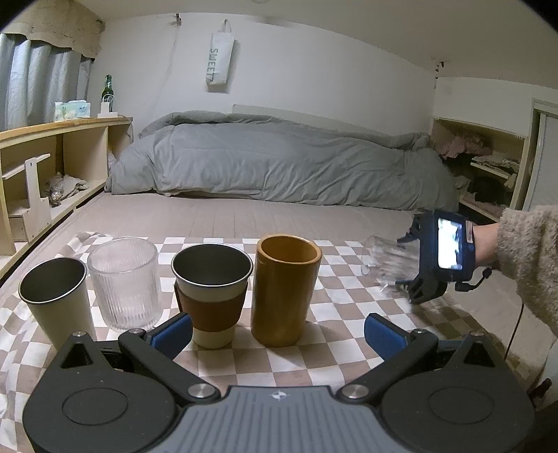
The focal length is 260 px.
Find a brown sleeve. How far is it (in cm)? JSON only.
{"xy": [212, 313], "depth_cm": 24.9}
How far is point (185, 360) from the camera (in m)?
0.259
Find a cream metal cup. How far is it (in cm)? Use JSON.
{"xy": [58, 301], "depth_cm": 16.6}
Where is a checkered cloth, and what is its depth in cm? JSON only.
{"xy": [324, 352], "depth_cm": 30.0}
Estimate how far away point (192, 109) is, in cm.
118.4
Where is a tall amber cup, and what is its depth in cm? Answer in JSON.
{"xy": [286, 289], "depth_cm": 26.5}
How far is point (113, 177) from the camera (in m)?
0.851
